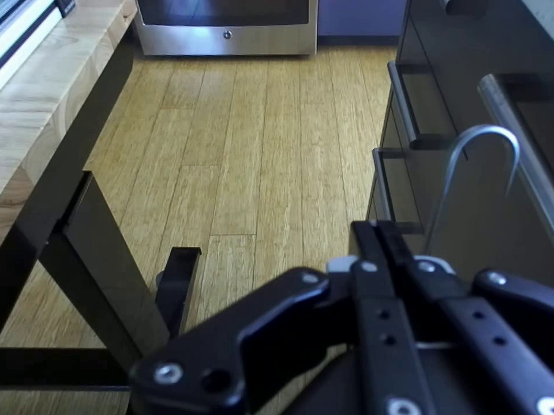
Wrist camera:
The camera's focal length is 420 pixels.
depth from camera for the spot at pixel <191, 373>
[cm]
Looks like 8.6 centimetres.
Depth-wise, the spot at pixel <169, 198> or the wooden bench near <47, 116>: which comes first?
The wooden bench near <47, 116> is closest.
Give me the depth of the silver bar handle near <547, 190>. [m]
Roughly 0.208 metres from the viewpoint.
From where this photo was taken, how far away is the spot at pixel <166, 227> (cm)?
Around 121.0 centimetres.
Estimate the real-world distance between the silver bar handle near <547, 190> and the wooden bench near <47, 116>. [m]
Roughly 0.419 metres in a straight line.
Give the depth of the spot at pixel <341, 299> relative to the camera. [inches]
Estimated at 4.7 inches.
